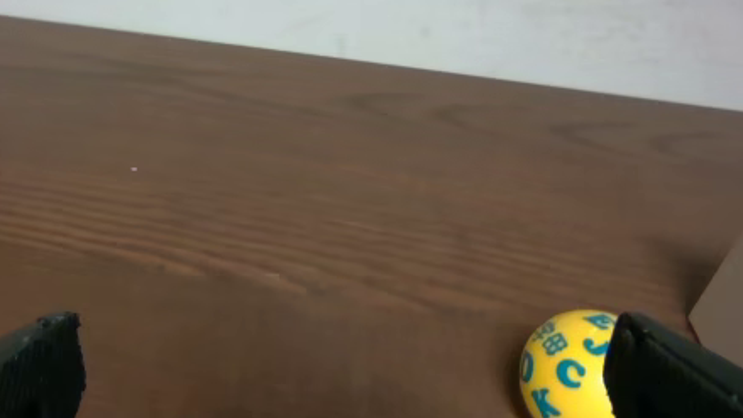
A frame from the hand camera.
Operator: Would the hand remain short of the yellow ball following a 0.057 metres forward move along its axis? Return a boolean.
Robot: True
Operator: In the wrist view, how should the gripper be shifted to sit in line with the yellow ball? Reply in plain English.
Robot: Approximately 0.095 metres to the right and 0.116 metres down.
